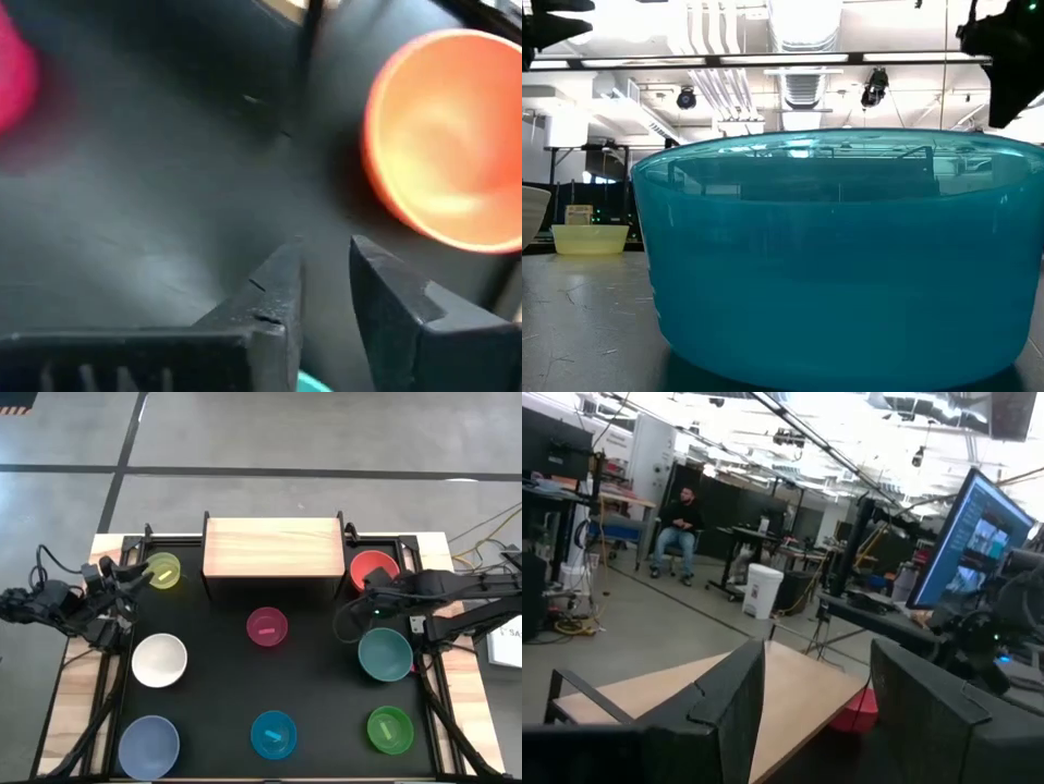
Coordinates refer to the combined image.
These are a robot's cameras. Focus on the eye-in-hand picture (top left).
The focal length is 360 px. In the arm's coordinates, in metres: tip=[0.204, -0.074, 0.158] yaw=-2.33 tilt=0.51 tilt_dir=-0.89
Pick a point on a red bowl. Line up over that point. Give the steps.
Red bowl: pixel (474, 147)
Where the gripper would land: (300, 251)
Error right in the picture ≈ 0.144 m
Error up in the picture ≈ 0.085 m
Picture right, in the arm's axes = (cos(yaw), sin(yaw)) = (cos(-2.33), sin(-2.33)) = (-0.688, -0.725)
Picture up, in the arm's axes = (-sin(yaw), cos(yaw)) = (0.725, -0.688)
Move = error right × picture right + error up × picture up = 0.144 × (-0.688, -0.725) + 0.085 × (0.725, -0.688) = (-0.037, -0.163) m
Target = tip + move = (0.204, -0.074) + (-0.037, -0.163) = (0.167, -0.237) m
Distance to move = √((-0.037)² + (-0.163)²) = 0.167 m
Lined up to begin with (within 0.02 m)? 0.167 ≥ 0.02, so no
